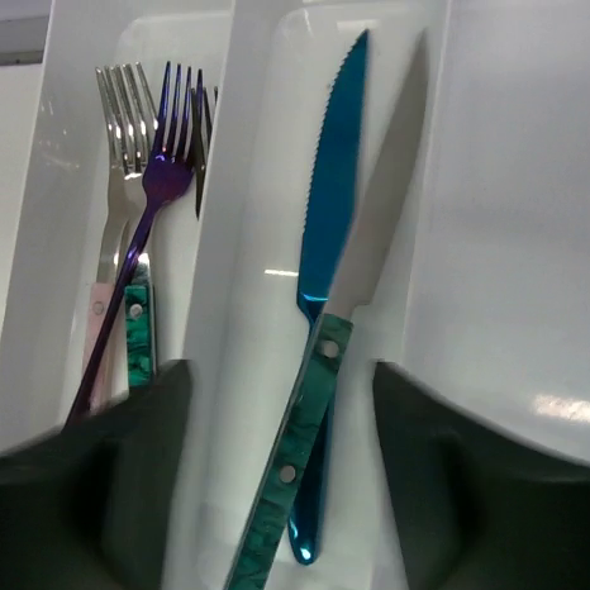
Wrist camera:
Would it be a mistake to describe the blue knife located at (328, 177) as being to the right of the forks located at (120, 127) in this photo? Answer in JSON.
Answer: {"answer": "no"}
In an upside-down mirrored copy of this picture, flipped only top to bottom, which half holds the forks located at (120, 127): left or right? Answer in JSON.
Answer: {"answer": "left"}
